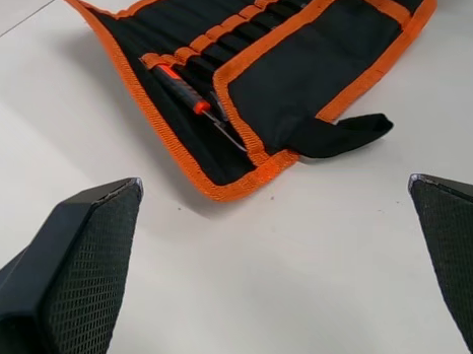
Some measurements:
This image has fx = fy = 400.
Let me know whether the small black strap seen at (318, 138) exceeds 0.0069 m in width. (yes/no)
Yes
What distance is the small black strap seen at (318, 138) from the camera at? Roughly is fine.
Roughly 21 cm
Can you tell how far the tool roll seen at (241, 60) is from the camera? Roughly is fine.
Roughly 25 cm
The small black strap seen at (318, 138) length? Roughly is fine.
Roughly 5 cm
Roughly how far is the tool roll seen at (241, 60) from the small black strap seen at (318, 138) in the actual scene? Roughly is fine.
Roughly 7 cm
